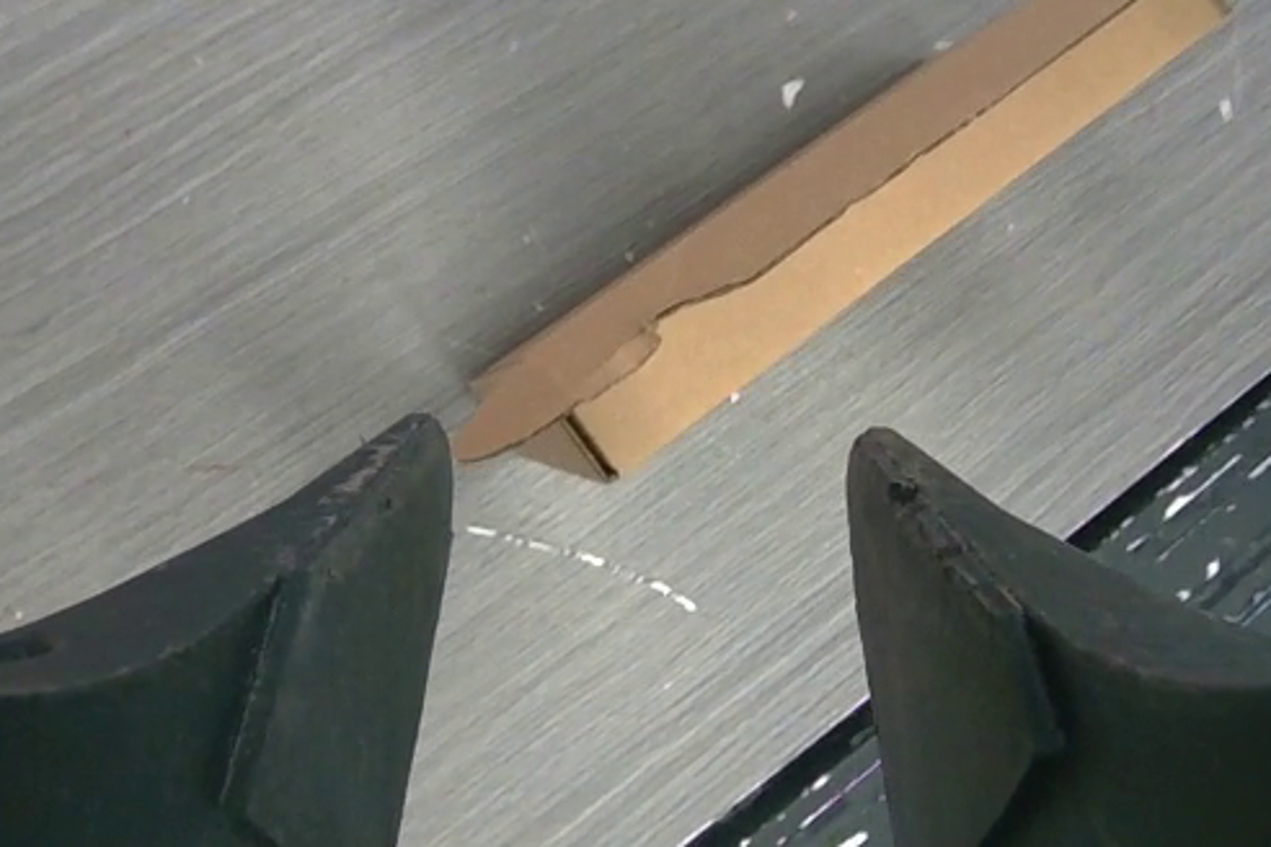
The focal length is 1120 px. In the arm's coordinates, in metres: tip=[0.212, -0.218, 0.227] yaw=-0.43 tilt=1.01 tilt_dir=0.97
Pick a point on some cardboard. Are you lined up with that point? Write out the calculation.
Cardboard: at (644, 357)
Going straight down, the gripper lands at: (536, 439)
Offset right in the picture ~ 0.020 m
Offset up in the picture ~ 0.017 m
Picture right, in the arm's axes = (cos(yaw), sin(yaw)) = (cos(-0.43), sin(-0.43)) = (0.909, -0.417)
Picture up, in the arm's axes = (-sin(yaw), cos(yaw)) = (0.417, 0.909)
Move = offset right * picture right + offset up * picture up = 0.020 * (0.909, -0.417) + 0.017 * (0.417, 0.909) = (0.025, 0.007) m
New position = tip + move = (0.212, -0.218) + (0.025, 0.007) = (0.237, -0.211) m
Length of the move = sqrt(0.025**2 + 0.007**2) = 0.026 m
Lined up (within 0.02 m)? 0.026 >= 0.02, so no
